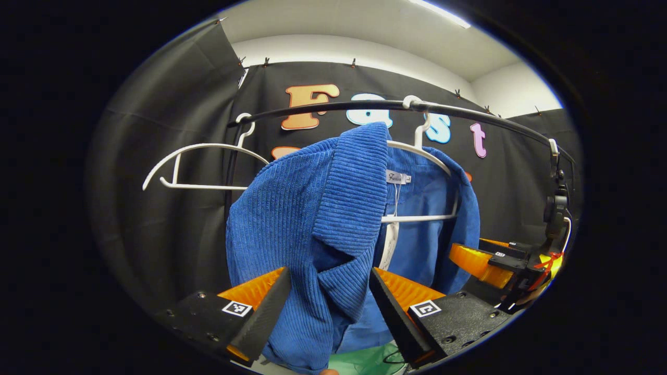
distance from camera to point (x=270, y=73)?
approximately 0.705 meters
distance from camera to the small white neck label at pixel (x=397, y=177)?
approximately 0.189 meters
distance from camera to the paper swing tag at pixel (x=388, y=245)?
approximately 0.196 meters
distance from camera to the dark curved rail at pixel (x=365, y=106)?
approximately 0.215 meters
distance from camera to point (x=374, y=91)?
approximately 0.720 meters
